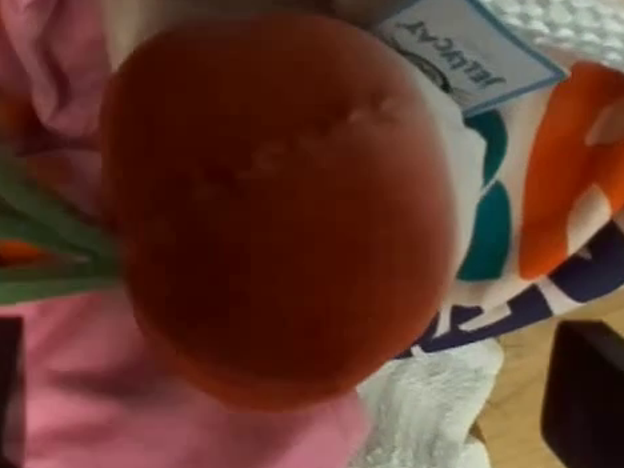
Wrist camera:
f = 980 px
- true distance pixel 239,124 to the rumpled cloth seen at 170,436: 9 cm
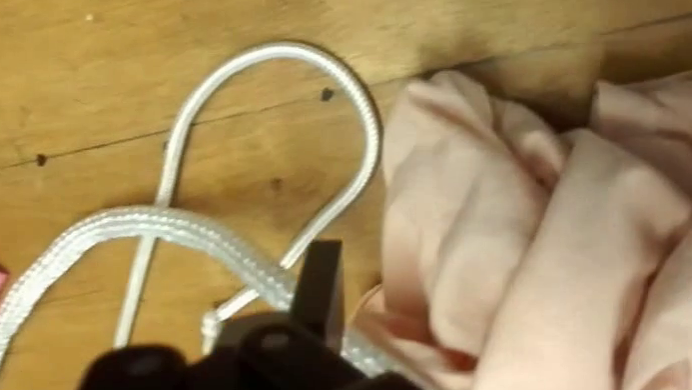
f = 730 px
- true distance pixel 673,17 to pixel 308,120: 15 cm
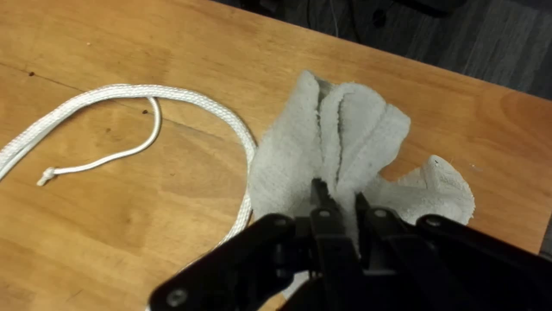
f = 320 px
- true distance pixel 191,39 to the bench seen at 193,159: 14 cm
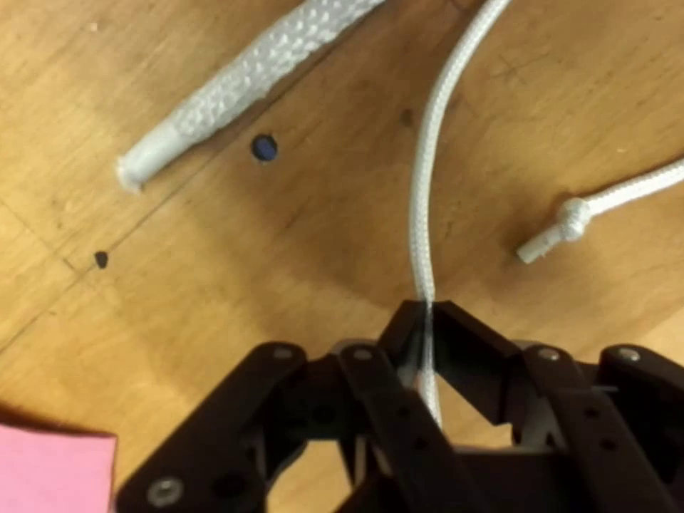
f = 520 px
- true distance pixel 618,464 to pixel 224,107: 14 cm
